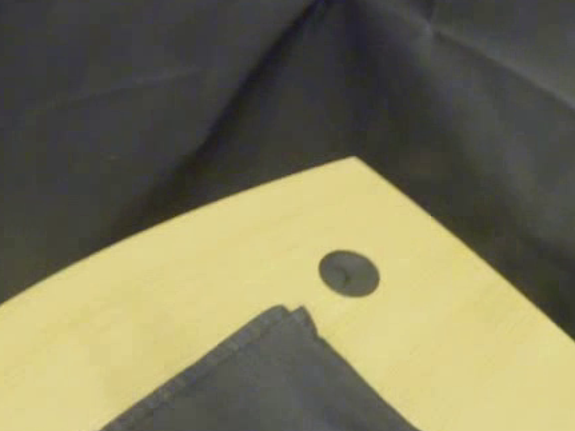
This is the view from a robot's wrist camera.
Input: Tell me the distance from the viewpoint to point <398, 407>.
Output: roughly 26.3 centimeters
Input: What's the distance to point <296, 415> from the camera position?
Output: roughly 25.0 centimeters
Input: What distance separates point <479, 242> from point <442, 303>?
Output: roughly 25.3 centimeters
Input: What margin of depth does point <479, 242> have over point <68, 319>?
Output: roughly 27.3 centimeters
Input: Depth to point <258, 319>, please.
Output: roughly 30.5 centimeters
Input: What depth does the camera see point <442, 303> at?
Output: roughly 35.2 centimeters
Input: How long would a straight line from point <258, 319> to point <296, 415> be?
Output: roughly 8.5 centimeters
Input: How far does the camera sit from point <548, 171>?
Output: roughly 45.8 centimeters
